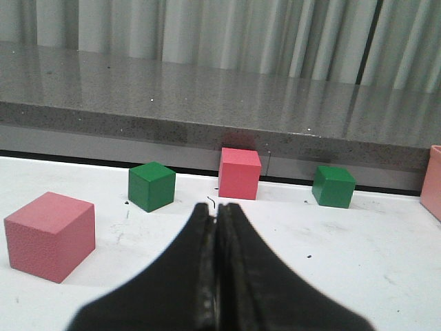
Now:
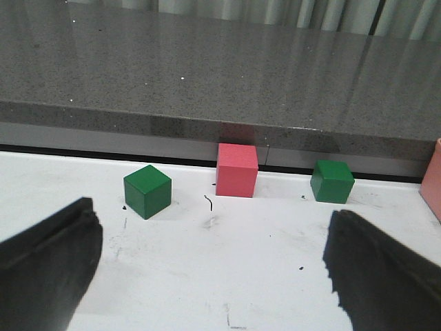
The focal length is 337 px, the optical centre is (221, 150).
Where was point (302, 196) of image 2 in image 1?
[305, 201]
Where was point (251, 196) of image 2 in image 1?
[254, 198]
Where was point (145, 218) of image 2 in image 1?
[148, 211]
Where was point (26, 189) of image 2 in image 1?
[27, 185]
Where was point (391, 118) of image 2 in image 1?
[385, 132]
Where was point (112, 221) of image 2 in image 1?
[114, 212]
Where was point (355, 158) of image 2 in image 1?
[354, 167]
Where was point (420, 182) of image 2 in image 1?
[420, 194]
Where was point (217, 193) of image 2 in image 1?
[220, 194]
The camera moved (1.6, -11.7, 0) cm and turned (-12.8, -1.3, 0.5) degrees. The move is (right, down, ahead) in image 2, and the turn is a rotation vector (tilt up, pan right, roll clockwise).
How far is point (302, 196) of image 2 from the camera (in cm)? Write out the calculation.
Match in image 1: (305, 201)
Lens distortion: small
Corrected for the turn = (305, 201) rotated by (12.8, 1.3, -0.5) degrees = (313, 125)
Disparity in y = 125 - 196 = -71 px
Pixels from centre = 125 - 150 = -25 px
Depth = (focal length * move down - pixels from centre * move ahead) / disparity = (337 * (-11.7) - (-25) * 0) / (-71) = (-3942.9 - 0) / (-71) = -3942.9 / (-71) = 55.5 cm
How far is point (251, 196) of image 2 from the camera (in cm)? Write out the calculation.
Match in image 1: (254, 198)
Lens distortion: small
Corrected for the turn = (254, 198) rotated by (12.8, 1.3, -0.5) degrees = (262, 122)
Disparity in y = 122 - 196 = -74 px
Pixels from centre = 122 - 150 = -28 px
Depth = (focal length * move down - pixels from centre * move ahead) / disparity = (337 * (-11.7) - (-28) * 0) / (-74) = (-3942.9 - 0) / (-74) = -3942.9 / (-74) = 53.3 cm
